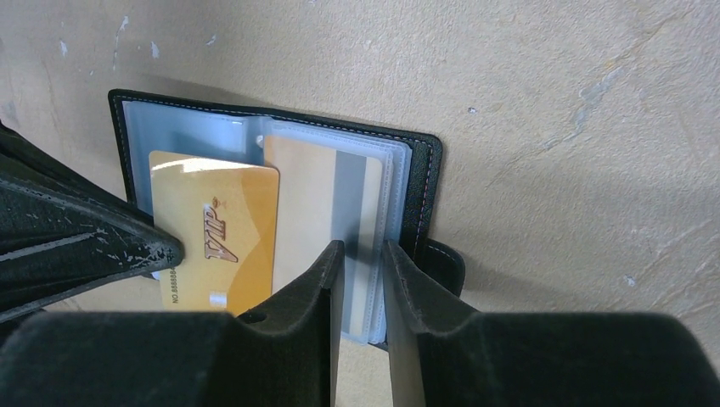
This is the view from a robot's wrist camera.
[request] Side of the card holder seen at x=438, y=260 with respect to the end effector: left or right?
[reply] Right, judging by the image.
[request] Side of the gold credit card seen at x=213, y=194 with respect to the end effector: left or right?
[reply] Left, judging by the image.
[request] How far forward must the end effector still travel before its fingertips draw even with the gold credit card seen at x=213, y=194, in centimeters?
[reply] Approx. 2.3 cm.
